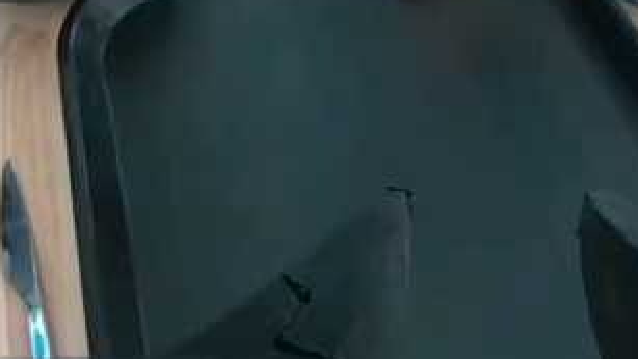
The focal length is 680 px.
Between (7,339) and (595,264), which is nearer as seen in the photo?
(595,264)

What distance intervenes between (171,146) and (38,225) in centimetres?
9.0

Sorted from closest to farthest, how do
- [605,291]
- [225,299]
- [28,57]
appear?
[605,291] → [225,299] → [28,57]

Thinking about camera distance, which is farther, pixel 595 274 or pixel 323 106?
pixel 323 106

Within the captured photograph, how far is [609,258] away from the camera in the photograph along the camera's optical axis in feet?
0.28

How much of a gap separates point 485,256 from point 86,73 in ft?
0.94

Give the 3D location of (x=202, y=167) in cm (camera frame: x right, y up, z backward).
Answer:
(-6.9, 0.9, -44.1)

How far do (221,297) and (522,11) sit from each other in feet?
0.86

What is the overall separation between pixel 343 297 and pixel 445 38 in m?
0.40

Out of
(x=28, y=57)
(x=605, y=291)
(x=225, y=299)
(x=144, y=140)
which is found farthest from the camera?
(x=28, y=57)

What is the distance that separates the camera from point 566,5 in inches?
17.10

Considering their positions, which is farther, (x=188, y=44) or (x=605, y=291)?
(x=188, y=44)

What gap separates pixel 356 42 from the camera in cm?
45.8

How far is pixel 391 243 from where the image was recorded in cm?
8.8

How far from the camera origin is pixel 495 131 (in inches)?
16.00

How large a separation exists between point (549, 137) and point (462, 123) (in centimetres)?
5.5

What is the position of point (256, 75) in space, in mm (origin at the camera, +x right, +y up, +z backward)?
(-40, 70, -462)

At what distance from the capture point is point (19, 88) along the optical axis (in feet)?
1.65

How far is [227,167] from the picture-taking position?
437 mm

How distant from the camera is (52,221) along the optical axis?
45.2cm

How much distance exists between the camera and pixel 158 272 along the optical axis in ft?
1.36

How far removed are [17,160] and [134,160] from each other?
8.1cm

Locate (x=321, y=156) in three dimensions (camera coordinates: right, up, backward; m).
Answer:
(0.003, 0.015, -0.426)
